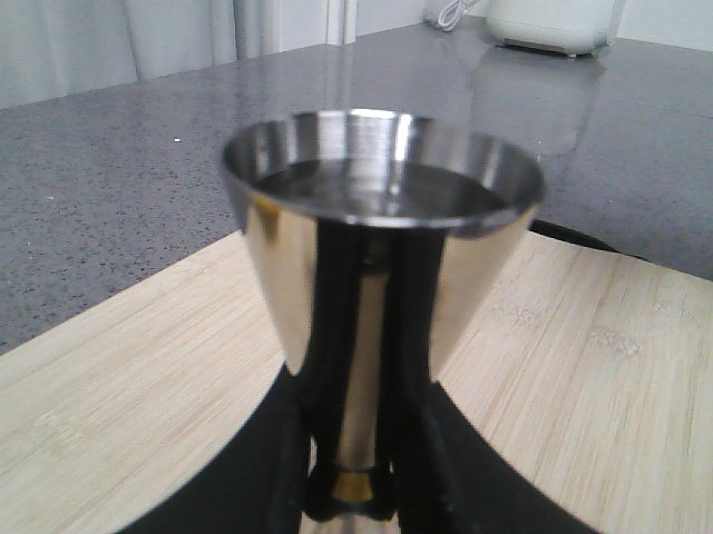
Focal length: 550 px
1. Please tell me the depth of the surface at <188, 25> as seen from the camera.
around 63.9 cm
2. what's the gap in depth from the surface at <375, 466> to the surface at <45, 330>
around 16.0 cm
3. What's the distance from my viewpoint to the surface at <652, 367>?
around 23.1 cm
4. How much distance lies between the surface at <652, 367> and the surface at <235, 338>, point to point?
around 17.3 cm
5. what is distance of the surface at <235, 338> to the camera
around 22.3 cm
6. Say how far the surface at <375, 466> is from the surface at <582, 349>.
around 17.8 cm
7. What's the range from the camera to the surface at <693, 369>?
around 23.2 cm
